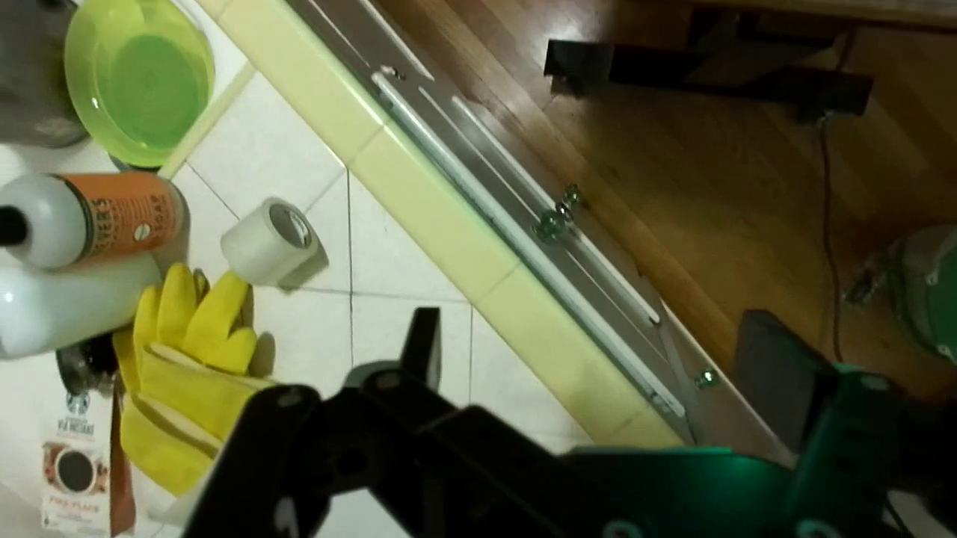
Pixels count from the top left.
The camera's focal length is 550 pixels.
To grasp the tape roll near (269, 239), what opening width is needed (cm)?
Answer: Approximately 7.3 cm
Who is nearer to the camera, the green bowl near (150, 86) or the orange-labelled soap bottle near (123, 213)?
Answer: The orange-labelled soap bottle
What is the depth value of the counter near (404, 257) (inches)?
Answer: Approximately 18.3 in
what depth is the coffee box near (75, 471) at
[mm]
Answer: Approximately 552 mm
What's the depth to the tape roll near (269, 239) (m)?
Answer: Approximately 0.427 m
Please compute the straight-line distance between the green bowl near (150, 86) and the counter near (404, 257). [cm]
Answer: Approximately 39.3 cm
